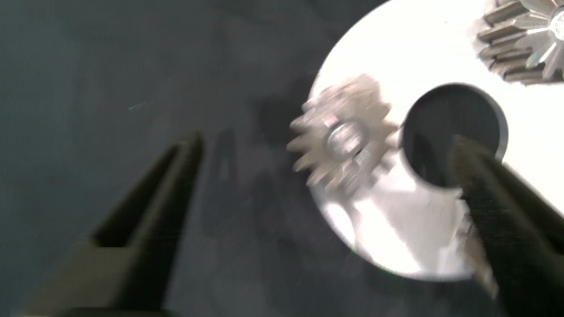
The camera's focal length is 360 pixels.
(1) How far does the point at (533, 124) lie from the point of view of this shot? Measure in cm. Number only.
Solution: 16.2
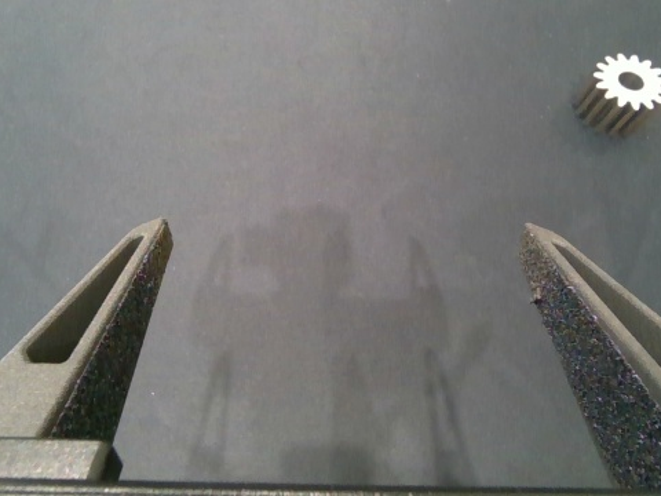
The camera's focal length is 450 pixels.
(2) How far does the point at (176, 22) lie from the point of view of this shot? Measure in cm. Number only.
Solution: 31.4
